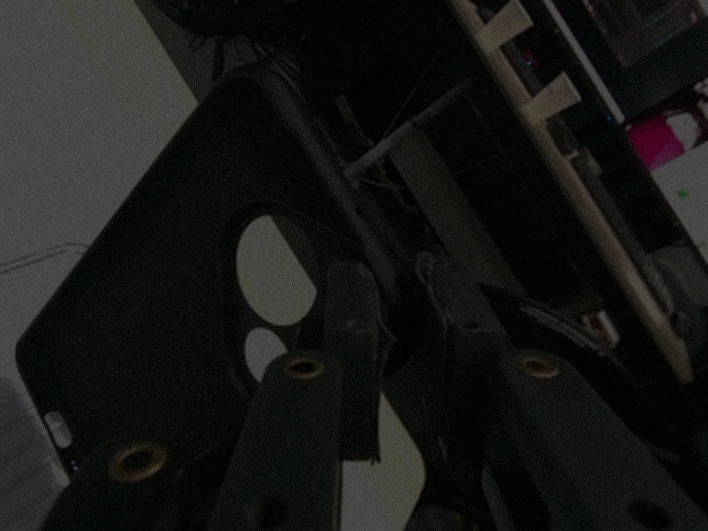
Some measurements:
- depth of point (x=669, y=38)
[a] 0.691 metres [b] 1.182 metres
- [b]
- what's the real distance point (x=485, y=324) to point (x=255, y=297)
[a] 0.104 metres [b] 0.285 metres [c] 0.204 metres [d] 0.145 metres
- [b]
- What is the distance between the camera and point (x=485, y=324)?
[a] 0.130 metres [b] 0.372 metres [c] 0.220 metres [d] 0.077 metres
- [d]
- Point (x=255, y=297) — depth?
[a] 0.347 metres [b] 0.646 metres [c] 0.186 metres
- [a]
